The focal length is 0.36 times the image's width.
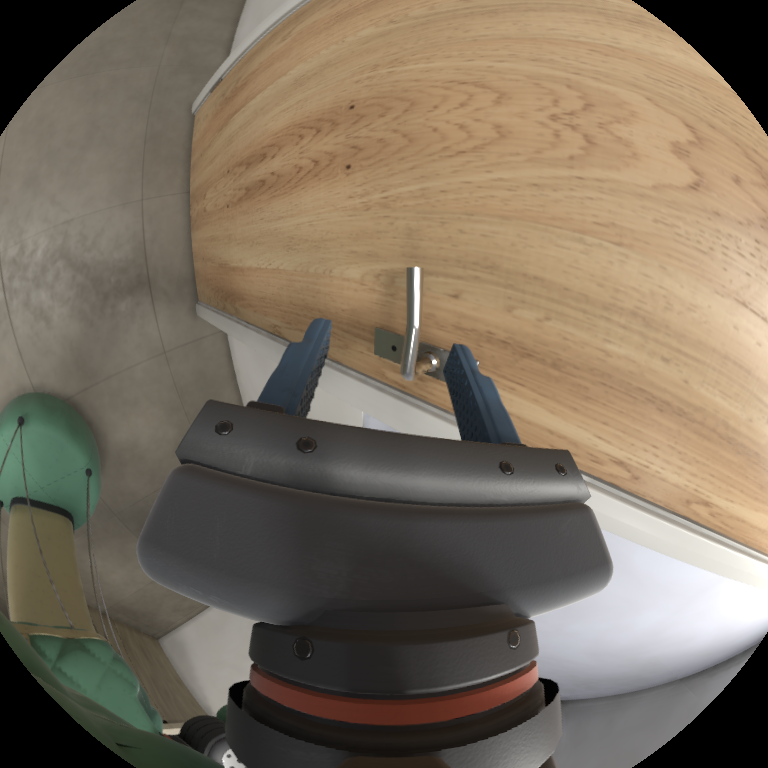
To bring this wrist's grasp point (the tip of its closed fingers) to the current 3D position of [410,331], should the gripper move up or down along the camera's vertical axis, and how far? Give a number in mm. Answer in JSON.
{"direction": "up", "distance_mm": 29}

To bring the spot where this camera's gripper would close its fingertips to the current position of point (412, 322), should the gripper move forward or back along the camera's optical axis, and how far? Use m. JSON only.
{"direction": "forward", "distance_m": 0.104}

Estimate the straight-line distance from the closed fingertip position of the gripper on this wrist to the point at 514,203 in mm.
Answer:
197

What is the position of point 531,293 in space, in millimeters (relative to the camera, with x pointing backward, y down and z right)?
(-229, -87, 142)

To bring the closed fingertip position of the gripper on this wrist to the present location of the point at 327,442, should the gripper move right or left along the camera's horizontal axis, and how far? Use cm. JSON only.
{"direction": "left", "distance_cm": 1.7}

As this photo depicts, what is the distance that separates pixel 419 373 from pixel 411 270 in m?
0.11

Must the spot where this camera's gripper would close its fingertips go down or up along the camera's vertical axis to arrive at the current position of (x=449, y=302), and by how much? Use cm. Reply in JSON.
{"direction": "up", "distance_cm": 6.9}

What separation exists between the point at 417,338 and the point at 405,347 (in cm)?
1.6

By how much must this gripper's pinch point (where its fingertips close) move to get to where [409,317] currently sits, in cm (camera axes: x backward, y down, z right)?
(-10.4, -4.2, 2.1)

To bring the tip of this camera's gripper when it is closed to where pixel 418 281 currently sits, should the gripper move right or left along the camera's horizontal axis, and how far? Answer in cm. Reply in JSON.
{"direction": "right", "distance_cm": 2.8}

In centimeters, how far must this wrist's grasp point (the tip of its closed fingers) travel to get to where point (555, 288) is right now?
18.1

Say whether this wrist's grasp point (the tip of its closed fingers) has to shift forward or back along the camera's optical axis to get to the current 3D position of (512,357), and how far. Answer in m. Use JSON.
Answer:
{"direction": "forward", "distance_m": 0.117}

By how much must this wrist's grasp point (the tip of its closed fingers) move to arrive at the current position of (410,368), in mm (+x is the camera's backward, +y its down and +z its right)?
(-131, 5, 24)

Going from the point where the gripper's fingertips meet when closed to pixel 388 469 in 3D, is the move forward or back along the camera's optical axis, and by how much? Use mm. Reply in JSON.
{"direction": "back", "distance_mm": 93}

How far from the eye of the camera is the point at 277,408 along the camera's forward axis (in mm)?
78

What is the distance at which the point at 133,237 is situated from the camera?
0.57 m

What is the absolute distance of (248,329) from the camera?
2.025 ft

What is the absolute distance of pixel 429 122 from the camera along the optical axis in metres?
0.20

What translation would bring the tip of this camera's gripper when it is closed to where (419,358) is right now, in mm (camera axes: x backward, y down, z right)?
(-189, -11, 41)
